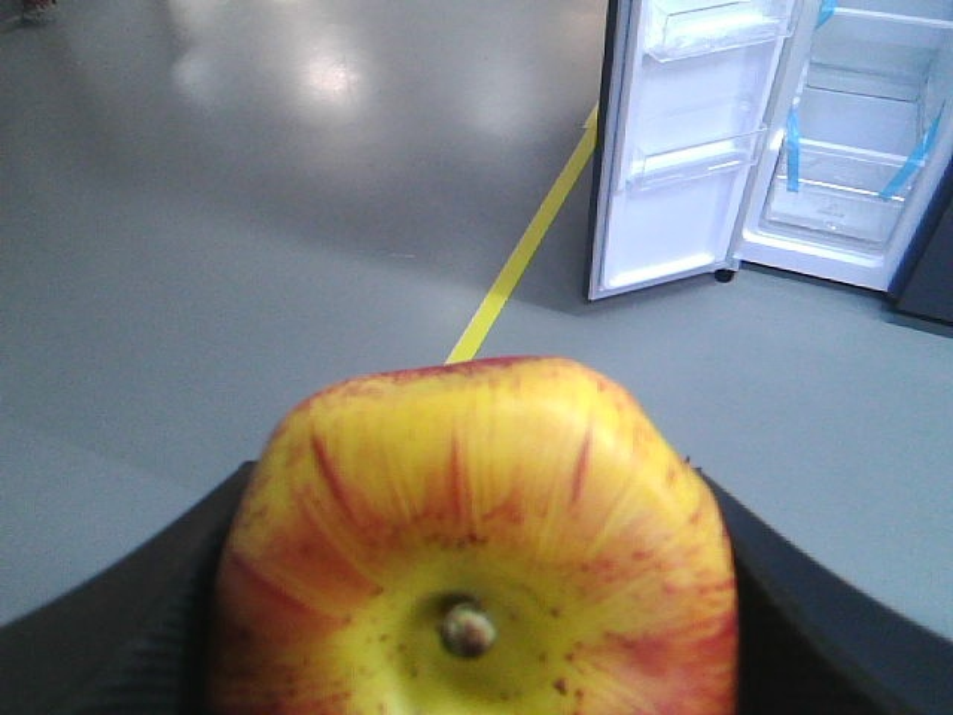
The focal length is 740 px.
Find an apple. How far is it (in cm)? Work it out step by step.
Position in the image: (478, 542)
Endpoints: (230, 536), (727, 536)
Apparent size = 727 − 230 = 497 px
Real size ≈ 6.1 cm
Distance = focal length × real size / apparent size = 740 × 6.1 / 497 = 9.1 cm
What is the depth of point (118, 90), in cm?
272.3
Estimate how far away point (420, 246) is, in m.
2.000
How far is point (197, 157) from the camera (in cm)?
238.1
